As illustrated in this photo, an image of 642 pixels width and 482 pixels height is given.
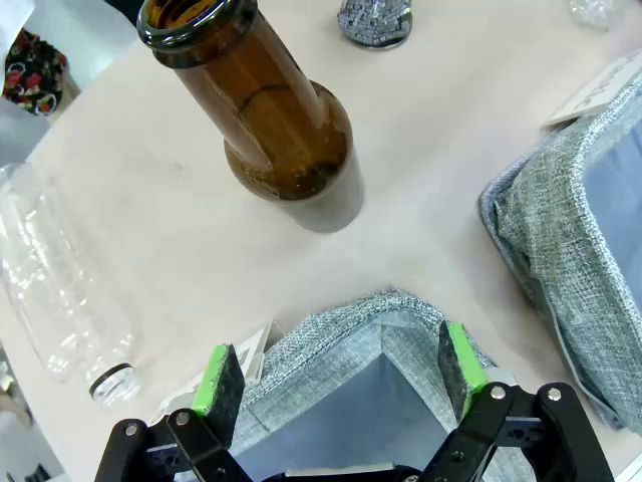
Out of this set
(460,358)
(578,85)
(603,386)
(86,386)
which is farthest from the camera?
(86,386)

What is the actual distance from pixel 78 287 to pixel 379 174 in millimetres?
277

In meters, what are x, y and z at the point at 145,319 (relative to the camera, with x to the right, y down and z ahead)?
(-0.140, 0.058, 0.265)

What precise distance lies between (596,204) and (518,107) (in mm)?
93

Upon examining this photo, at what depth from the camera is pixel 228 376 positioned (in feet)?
0.398

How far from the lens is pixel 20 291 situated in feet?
0.934

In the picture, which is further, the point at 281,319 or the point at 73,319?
the point at 73,319

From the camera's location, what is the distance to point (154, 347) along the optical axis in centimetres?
26.1

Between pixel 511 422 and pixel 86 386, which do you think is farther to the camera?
pixel 86 386

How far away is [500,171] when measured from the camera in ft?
0.768

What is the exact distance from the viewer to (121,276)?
0.272 meters

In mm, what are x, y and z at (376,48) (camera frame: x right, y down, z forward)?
(44, -157, 258)

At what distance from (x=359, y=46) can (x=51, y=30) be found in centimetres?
108.1

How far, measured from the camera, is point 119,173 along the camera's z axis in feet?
0.930

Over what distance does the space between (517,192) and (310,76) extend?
17.5 cm

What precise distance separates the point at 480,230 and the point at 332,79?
0.157 meters

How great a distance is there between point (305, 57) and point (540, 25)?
0.213 metres

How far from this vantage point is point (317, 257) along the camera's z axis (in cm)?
24.8

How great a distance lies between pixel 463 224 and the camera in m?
0.235

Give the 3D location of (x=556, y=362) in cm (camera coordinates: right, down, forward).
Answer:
(16.8, 8.3, 21.4)

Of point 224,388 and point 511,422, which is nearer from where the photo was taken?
point 511,422

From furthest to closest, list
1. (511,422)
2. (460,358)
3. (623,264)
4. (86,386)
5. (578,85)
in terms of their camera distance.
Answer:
(86,386)
(578,85)
(623,264)
(460,358)
(511,422)

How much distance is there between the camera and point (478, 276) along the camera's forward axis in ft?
0.753
